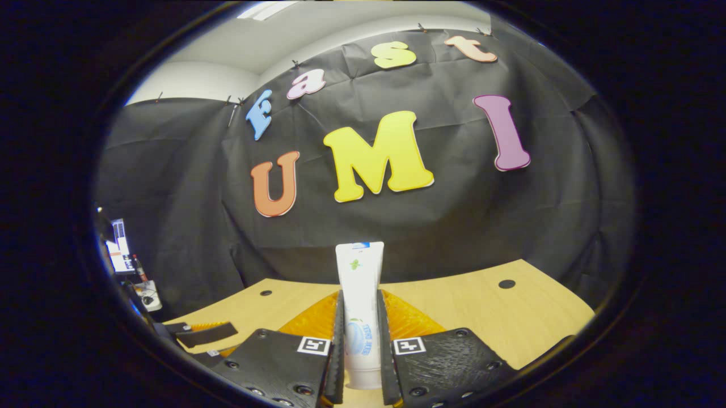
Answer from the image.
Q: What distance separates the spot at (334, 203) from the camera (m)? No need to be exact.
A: roughly 0.70 m
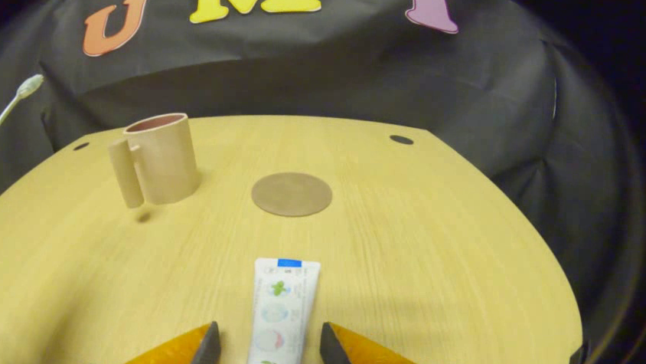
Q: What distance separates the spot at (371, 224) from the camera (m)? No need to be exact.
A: roughly 0.26 m
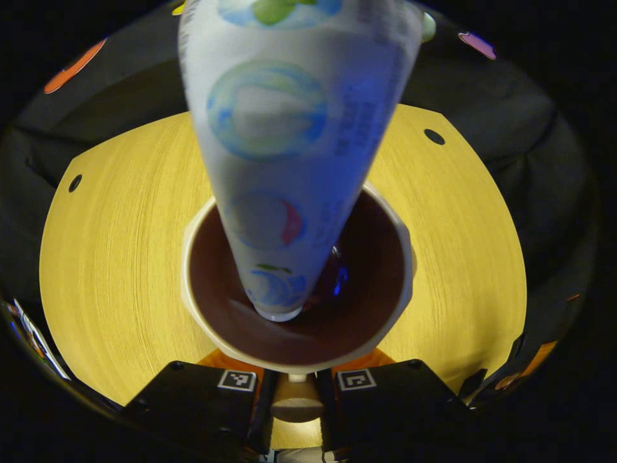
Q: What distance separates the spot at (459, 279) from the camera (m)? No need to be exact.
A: roughly 0.30 m
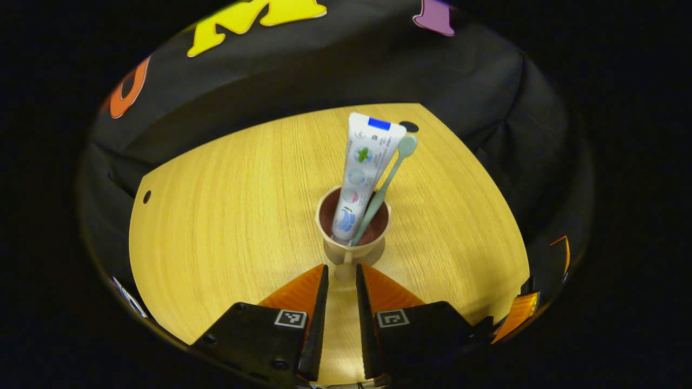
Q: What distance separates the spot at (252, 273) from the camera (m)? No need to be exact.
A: roughly 0.22 m
